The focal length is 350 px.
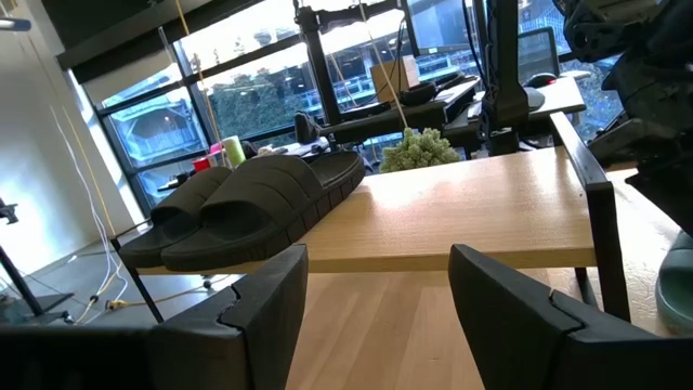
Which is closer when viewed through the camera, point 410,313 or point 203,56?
point 410,313

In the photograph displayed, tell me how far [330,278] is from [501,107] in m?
0.438

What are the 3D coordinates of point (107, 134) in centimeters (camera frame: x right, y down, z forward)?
(-281.3, -74.5, 403.5)

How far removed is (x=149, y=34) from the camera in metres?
3.515

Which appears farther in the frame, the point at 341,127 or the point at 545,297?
the point at 341,127

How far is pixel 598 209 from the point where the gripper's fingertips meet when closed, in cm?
12.6

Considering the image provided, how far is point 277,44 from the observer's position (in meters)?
3.255

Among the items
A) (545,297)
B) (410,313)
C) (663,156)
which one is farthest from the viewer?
(410,313)

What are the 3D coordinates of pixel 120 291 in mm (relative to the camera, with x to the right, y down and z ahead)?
(-2105, 854, 3191)

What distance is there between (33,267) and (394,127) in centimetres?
429.0

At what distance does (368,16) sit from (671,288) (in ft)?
3.684

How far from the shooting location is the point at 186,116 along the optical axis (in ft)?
12.156

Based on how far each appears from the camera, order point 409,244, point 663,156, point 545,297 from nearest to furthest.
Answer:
point 545,297, point 409,244, point 663,156

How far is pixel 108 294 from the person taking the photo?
3.199 meters

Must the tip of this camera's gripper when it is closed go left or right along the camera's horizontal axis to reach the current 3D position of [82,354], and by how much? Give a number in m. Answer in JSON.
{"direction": "left", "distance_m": 0.037}

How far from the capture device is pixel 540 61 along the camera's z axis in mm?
2458

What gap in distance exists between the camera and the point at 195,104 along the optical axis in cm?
364.3

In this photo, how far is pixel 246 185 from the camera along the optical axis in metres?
0.293

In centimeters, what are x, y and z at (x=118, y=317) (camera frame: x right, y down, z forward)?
(-180.3, 92.7, 270.6)

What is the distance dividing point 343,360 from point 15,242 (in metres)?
4.541

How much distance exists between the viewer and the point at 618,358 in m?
0.048

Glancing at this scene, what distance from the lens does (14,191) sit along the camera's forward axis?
3.435 m

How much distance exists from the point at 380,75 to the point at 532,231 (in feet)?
3.889

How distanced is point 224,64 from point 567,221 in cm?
374.1

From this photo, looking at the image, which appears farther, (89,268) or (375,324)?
(89,268)

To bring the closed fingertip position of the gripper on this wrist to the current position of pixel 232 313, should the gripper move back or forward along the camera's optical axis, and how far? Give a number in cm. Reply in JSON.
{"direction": "back", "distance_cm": 4.7}

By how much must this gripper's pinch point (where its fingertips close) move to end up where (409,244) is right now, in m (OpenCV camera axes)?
(0.030, 0.011, 0.123)
